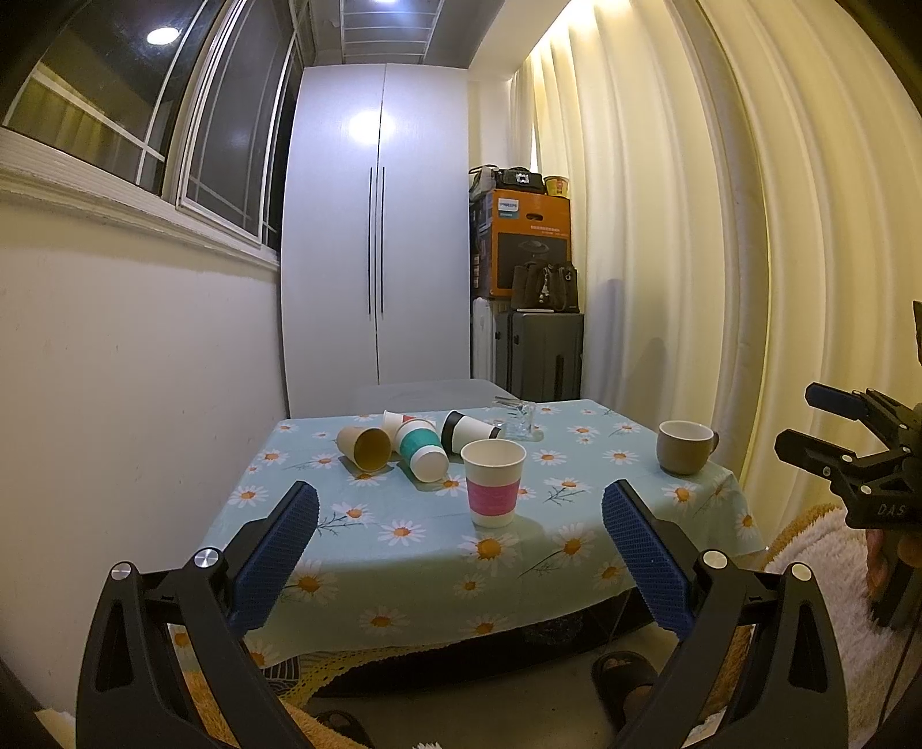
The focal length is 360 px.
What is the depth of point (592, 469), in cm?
53.6
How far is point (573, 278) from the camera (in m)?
1.531
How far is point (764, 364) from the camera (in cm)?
73.2
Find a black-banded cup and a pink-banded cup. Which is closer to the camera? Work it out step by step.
Black-banded cup: pixel (467, 430), depth ~ 57.9 cm
Pink-banded cup: pixel (492, 490), depth ~ 37.9 cm
Comparison: 37.9 < 57.9
Closer to the camera: pink-banded cup
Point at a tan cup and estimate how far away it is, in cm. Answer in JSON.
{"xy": [363, 447], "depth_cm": 53.5}
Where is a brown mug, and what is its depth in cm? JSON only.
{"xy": [683, 447], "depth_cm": 46.8}
